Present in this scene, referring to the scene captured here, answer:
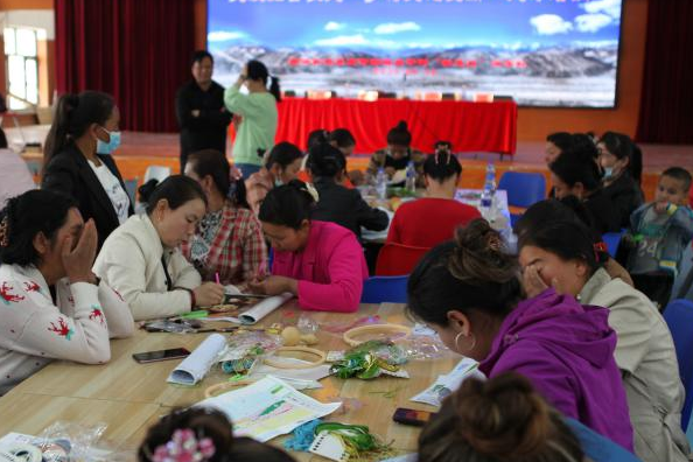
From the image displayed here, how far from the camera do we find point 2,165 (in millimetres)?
5289

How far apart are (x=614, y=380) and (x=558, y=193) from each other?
10.3 feet

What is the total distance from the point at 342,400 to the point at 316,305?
94cm

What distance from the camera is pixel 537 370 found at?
161cm

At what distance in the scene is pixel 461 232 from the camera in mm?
1910

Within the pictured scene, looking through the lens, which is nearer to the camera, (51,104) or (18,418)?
(18,418)

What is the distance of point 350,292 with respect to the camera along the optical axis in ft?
10.0

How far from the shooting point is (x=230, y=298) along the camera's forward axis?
3.14 m

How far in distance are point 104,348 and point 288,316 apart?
0.74m

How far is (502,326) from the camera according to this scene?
1817 millimetres

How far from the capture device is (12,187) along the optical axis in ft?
17.4

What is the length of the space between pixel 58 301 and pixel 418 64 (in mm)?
10276

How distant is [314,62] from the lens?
12.5 meters

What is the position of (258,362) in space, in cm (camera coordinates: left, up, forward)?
(24, -36, 240)

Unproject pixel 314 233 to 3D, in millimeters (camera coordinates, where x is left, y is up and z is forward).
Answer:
(122, -11, 3301)

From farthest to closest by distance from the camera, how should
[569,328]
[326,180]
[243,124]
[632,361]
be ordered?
1. [243,124]
2. [326,180]
3. [632,361]
4. [569,328]

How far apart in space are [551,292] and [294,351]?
952 millimetres

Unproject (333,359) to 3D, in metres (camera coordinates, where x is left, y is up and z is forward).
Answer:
(0.04, -0.36, 2.43)

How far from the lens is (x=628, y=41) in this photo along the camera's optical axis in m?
12.2

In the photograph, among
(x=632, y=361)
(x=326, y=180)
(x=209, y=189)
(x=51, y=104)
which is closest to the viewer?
(x=632, y=361)

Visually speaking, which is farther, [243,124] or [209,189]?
[243,124]

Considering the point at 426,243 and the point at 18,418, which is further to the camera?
the point at 426,243

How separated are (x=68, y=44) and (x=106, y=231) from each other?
10943 millimetres
